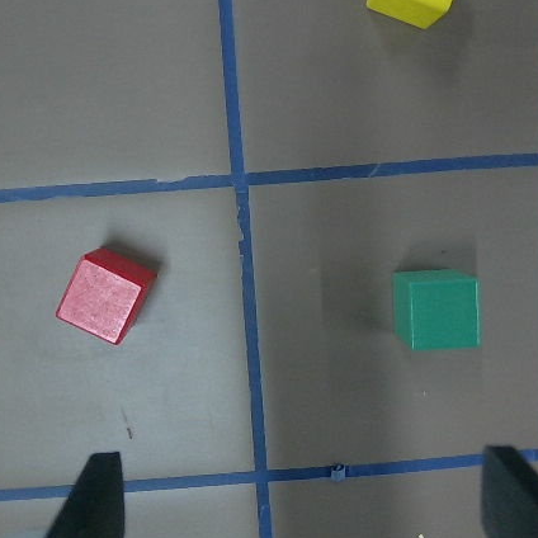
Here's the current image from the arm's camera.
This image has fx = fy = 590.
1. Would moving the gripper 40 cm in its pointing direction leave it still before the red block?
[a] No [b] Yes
a
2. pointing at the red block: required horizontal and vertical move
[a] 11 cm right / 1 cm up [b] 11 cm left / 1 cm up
b
